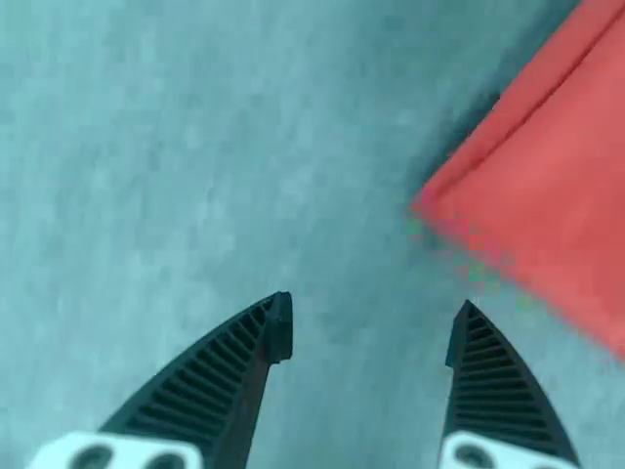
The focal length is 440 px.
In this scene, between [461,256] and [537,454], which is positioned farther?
[461,256]

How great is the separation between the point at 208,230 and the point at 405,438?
162mm

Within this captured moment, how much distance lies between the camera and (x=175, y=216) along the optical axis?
0.763 ft

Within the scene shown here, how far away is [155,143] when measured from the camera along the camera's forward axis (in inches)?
8.89

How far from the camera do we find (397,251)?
9.23 inches

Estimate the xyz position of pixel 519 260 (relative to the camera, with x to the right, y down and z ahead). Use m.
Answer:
(0.095, 0.012, 0.212)

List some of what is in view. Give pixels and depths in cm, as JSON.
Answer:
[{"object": "flat red cloth shirt", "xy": [548, 194], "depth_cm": 20.2}]

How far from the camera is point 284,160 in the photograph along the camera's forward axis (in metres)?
0.23

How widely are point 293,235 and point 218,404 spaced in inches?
5.84

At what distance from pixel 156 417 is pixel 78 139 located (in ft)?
0.62

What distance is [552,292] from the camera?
215 mm

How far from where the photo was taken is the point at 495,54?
215 mm

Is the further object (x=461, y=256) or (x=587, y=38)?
(x=461, y=256)

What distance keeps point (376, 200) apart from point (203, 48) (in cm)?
11.5

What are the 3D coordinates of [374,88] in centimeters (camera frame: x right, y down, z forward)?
(2.6, -7.3, 21.9)

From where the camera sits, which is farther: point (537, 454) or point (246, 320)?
point (246, 320)

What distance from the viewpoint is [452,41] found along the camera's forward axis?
215 mm

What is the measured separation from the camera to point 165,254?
0.24 m
